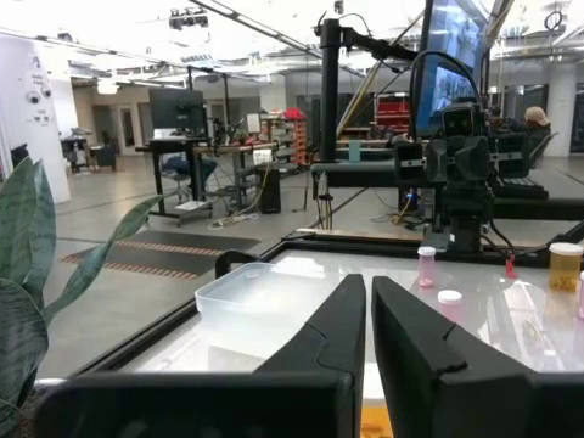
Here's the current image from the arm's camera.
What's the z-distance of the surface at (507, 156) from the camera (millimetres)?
522 mm
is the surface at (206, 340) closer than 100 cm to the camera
Yes
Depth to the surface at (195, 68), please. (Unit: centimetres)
493.9 cm
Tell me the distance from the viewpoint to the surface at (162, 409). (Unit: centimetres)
3.7 cm
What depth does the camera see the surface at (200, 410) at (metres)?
0.036 m
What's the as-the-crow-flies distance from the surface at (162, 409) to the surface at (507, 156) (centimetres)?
58.7 cm
